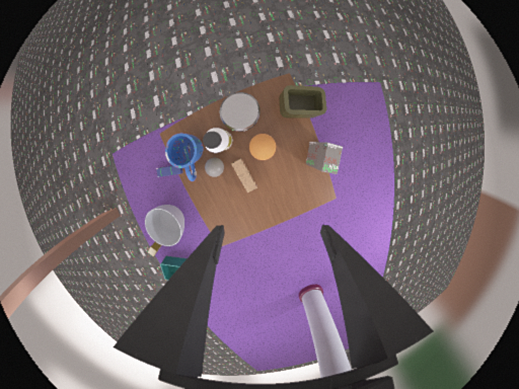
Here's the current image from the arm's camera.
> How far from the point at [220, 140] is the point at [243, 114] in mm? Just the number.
104
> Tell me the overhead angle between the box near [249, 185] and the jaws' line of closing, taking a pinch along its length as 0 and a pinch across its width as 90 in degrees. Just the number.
62
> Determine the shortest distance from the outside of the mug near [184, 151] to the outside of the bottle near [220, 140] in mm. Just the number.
22
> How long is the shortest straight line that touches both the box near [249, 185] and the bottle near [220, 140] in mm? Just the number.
34
